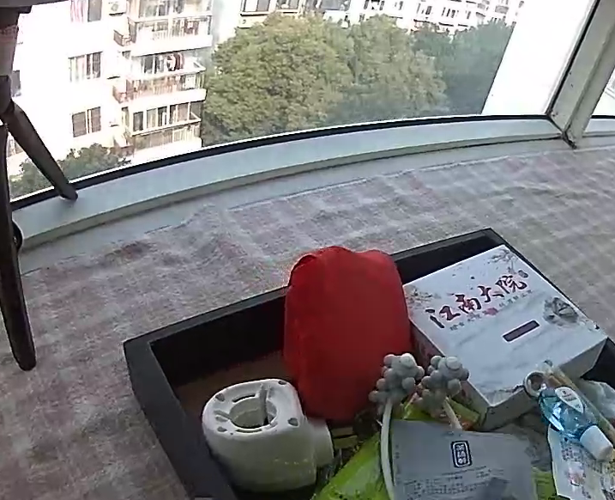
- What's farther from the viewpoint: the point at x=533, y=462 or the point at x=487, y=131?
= point at x=487, y=131
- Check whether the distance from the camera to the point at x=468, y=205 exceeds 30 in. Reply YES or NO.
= NO.
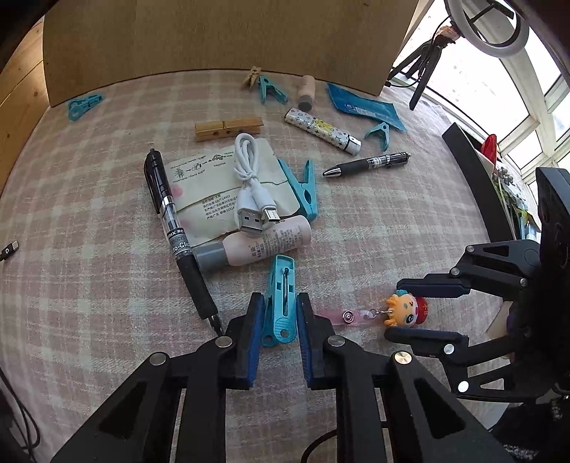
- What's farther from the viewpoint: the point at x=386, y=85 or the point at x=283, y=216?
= point at x=386, y=85
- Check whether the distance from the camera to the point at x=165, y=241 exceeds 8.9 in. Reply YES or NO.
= NO.
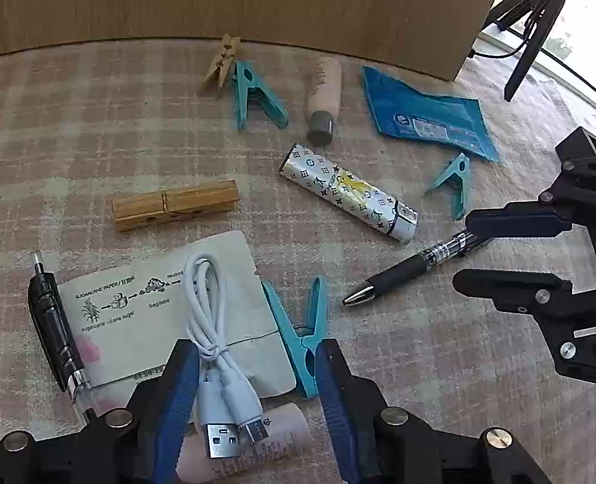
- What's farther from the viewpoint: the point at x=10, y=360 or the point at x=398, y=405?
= point at x=398, y=405
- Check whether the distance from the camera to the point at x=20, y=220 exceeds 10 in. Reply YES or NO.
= NO.
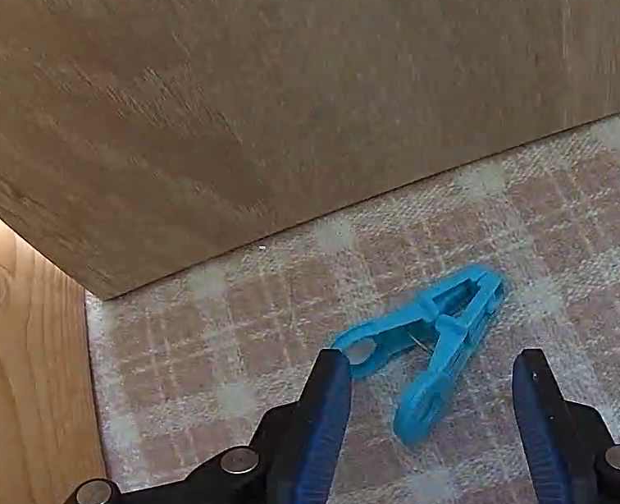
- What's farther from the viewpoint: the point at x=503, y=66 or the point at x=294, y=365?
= point at x=294, y=365
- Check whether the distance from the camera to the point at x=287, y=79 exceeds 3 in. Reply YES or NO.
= YES.
